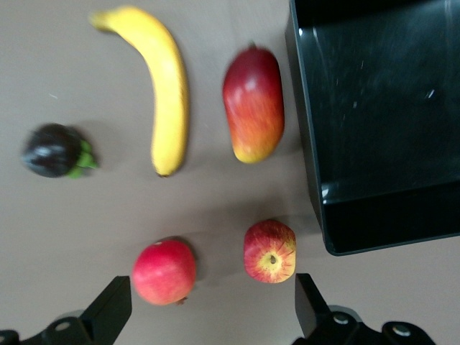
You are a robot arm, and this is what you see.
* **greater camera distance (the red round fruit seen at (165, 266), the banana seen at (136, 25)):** The red round fruit.
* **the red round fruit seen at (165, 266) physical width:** 7.7 cm.
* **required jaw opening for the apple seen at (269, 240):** 5.9 cm.
